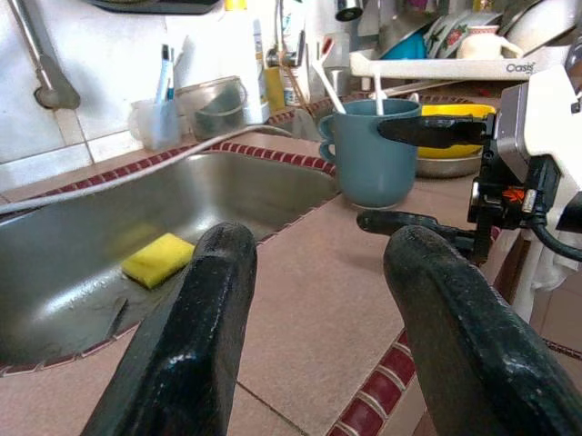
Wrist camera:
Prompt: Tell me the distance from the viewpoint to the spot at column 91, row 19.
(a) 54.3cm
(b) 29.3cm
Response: a

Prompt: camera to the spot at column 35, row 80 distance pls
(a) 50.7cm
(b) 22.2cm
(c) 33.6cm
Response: a

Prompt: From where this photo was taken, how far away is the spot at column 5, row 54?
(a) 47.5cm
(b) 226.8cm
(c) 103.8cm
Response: a

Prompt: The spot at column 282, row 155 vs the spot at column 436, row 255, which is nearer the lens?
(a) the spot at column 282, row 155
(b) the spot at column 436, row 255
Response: b

